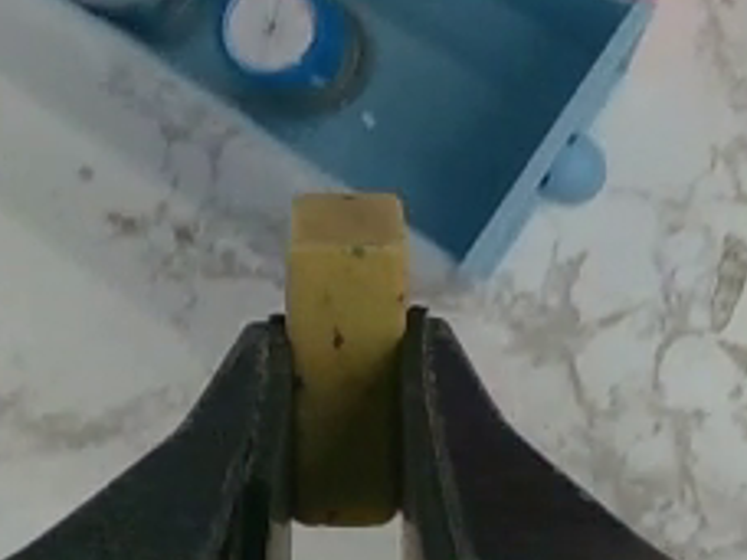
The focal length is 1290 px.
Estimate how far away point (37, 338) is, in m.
0.37
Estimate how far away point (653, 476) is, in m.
0.35
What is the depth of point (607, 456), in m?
0.35
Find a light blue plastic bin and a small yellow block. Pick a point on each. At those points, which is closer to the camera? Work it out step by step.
Light blue plastic bin: pixel (499, 37), depth ≈ 36.2 cm
Small yellow block: pixel (348, 260), depth ≈ 13.8 cm
Compare the depths: 13.8 < 36.2
Closer: small yellow block
